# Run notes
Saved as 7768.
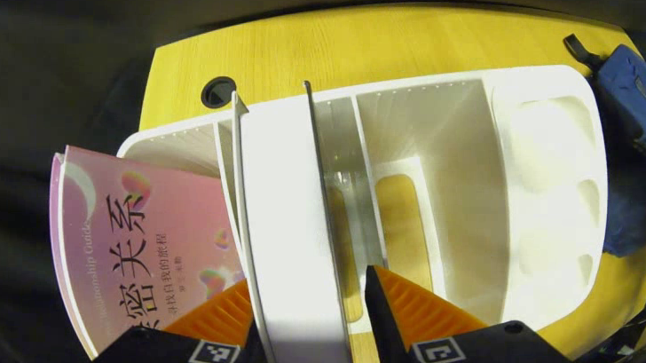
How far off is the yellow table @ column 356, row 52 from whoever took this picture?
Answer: About 36.3 cm.
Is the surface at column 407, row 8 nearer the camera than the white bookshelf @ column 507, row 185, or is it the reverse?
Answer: The white bookshelf @ column 507, row 185 is the nearer one.
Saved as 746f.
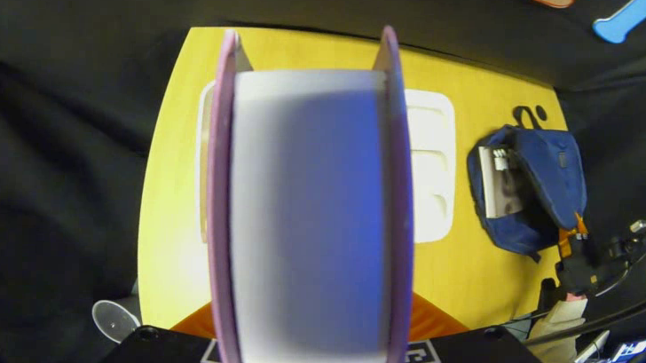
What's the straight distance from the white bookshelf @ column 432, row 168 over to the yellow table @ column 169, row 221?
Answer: It's about 42.6 cm.
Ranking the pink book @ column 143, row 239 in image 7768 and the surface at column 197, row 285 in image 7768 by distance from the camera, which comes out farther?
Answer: It would be the surface at column 197, row 285 in image 7768.
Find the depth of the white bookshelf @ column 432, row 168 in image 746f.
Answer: Looks like 37.8 cm.
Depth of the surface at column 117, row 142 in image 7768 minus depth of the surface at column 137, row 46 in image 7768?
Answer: 9.5 cm behind.
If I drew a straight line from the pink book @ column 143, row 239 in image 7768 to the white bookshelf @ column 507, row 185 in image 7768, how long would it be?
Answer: It comes to 23.1 cm.
